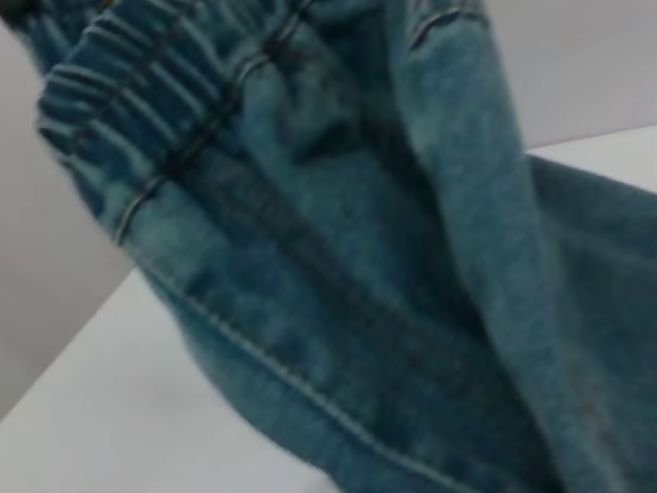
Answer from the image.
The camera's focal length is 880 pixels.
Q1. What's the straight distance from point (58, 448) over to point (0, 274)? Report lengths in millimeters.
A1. Estimated: 318 mm.

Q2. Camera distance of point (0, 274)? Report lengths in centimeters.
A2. Somewhere near 82.3 cm.

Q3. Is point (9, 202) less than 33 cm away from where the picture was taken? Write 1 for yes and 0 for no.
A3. 0

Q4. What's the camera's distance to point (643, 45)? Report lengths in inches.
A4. Somewhere near 14.8 in.

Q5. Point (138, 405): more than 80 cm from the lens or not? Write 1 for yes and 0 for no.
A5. 0

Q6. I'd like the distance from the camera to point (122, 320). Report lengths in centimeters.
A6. Looks like 64.7 cm.

